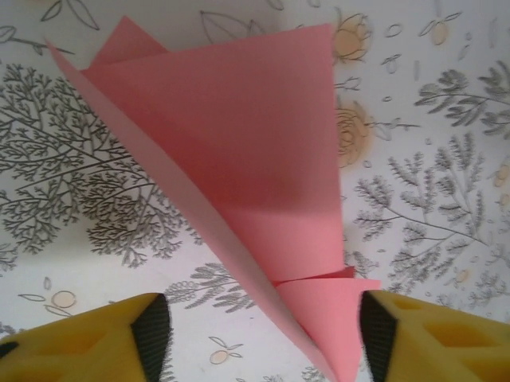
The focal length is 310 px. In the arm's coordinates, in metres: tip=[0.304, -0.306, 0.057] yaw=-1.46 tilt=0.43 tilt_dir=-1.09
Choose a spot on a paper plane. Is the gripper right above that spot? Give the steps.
Paper plane: pixel (240, 160)
Where the gripper would land: (230, 257)
Error right in the picture ≈ 0.005 m
Error up in the picture ≈ 0.039 m
Picture right, in the arm's axes = (cos(yaw), sin(yaw)) = (cos(-1.46), sin(-1.46)) = (0.111, -0.994)
Picture up, in the arm's axes = (-sin(yaw), cos(yaw)) = (0.994, 0.111)
Move = error right × picture right + error up × picture up = 0.005 × (0.111, -0.994) + 0.039 × (0.994, 0.111) = (0.039, -0.001) m
Target = tip + move = (0.304, -0.306) + (0.039, -0.001) = (0.343, -0.307) m
Distance to move = √(0.039² + (-0.001)²) = 0.039 m
Lined up (within 0.02 m)? 0.039 ≥ 0.02, so no
